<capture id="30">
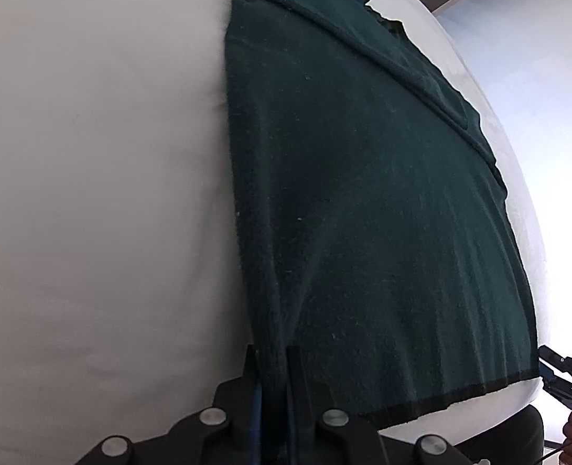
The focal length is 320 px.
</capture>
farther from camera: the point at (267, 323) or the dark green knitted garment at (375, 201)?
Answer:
The farther one is the dark green knitted garment at (375, 201).
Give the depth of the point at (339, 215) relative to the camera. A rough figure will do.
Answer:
Roughly 16 cm from the viewpoint.
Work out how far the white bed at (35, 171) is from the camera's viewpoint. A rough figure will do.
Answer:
Roughly 10 cm.
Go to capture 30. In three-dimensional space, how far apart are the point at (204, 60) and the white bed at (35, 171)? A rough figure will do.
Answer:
roughly 12 cm
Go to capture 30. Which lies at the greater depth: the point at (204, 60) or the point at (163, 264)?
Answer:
The point at (204, 60), by depth.
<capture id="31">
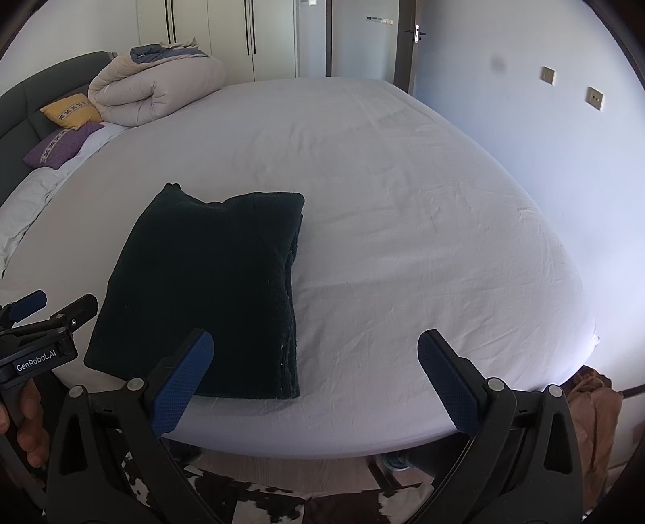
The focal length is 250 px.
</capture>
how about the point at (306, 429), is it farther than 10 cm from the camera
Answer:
yes
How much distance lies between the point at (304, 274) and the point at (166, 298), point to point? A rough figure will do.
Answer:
roughly 14 cm
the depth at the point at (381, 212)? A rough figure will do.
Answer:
33 cm.
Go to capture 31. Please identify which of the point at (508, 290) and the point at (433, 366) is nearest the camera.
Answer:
It looks like the point at (433, 366) is nearer.
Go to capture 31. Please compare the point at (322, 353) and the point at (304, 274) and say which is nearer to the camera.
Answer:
That would be the point at (322, 353).
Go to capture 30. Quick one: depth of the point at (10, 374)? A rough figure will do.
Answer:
Roughly 7 cm from the viewpoint.
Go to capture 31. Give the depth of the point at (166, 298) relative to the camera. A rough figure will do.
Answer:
Around 21 cm.
